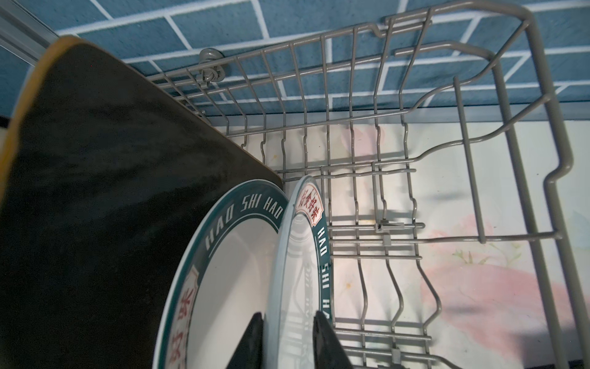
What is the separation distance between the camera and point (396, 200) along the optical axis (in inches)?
9.18

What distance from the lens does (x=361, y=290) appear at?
0.224 m

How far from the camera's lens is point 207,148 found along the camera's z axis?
0.460 feet

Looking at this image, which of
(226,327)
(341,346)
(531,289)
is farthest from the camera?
(531,289)

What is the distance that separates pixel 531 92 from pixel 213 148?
33.7 centimetres

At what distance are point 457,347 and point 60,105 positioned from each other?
0.316 meters

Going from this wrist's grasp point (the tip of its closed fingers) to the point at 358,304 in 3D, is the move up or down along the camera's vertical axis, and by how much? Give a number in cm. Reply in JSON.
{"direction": "down", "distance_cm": 5.7}

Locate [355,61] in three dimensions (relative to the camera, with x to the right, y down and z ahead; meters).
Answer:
(0.069, -0.131, 0.212)

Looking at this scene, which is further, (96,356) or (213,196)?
(213,196)

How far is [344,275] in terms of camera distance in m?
0.231

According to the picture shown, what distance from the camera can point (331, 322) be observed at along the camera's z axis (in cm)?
22.3

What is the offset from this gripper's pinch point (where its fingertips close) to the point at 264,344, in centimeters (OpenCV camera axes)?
(-0.9, -0.3, -2.4)

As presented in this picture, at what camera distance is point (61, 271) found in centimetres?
7.4

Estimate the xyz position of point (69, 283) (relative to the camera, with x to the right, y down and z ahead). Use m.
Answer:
(-0.081, 0.029, 0.076)

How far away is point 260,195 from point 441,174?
20.7cm

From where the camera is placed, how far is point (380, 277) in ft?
0.726

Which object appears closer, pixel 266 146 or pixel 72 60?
pixel 72 60

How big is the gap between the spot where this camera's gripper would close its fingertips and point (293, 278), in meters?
0.048

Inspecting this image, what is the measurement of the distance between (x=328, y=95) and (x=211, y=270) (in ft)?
0.766

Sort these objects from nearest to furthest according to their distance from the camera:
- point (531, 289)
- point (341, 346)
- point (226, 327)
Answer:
point (341, 346) < point (226, 327) < point (531, 289)

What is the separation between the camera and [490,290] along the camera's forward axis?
0.652 feet

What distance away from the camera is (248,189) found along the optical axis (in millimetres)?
138

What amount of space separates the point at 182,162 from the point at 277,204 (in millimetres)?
78

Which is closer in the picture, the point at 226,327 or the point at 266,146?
the point at 226,327

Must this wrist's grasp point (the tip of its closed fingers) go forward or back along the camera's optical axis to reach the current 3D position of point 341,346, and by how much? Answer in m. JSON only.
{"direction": "back", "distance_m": 0.025}

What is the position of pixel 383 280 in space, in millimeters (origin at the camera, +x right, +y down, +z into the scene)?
(102, 83, 220)
